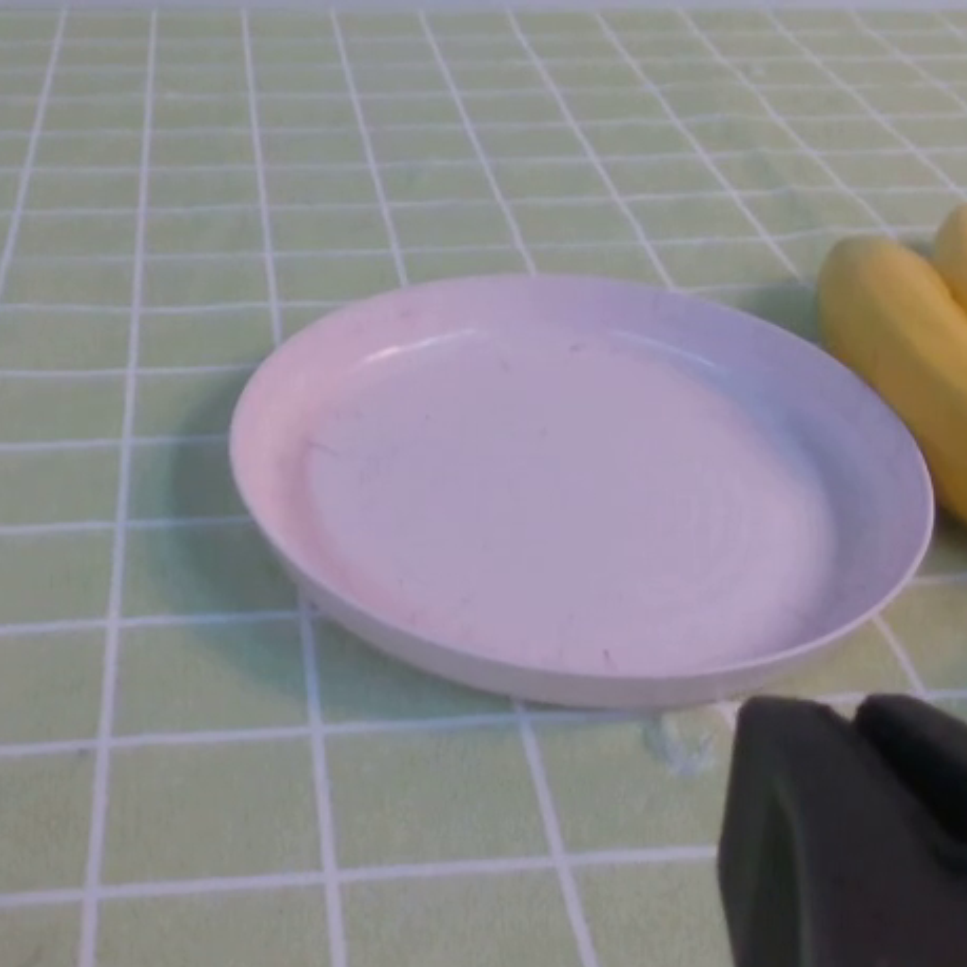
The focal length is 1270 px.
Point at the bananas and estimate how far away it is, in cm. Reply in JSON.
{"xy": [936, 359], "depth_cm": 35.8}
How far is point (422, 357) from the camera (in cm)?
41.5
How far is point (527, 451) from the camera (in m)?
0.379
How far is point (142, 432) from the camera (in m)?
0.391
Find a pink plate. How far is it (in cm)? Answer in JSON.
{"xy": [580, 487], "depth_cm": 36.5}
